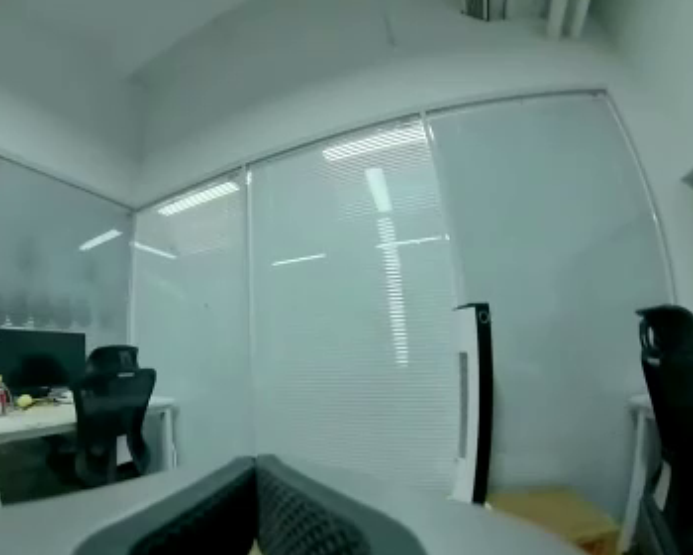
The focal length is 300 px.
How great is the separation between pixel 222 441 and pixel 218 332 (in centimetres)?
73.8

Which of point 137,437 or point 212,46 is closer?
point 137,437

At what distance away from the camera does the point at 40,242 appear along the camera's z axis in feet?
4.514

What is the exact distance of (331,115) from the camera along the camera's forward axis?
1.904 metres

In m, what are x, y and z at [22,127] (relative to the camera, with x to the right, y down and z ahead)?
(-2.186, -1.208, 1.249)

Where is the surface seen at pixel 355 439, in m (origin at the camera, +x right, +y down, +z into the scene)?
(0.081, 0.847, 1.490)

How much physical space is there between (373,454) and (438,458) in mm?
332

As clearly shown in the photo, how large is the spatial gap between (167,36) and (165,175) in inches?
52.40

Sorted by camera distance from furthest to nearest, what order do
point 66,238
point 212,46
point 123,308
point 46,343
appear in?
point 212,46 > point 123,308 > point 66,238 > point 46,343

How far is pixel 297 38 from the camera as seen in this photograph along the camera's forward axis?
2070mm

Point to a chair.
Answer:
(690, 397)

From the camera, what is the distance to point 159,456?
1.609 meters

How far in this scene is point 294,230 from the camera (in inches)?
71.59

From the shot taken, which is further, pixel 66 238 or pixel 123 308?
pixel 123 308

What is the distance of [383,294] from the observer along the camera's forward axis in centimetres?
162.0

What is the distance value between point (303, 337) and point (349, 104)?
1.513 m

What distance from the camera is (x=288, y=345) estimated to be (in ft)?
5.525

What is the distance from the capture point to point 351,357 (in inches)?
62.56
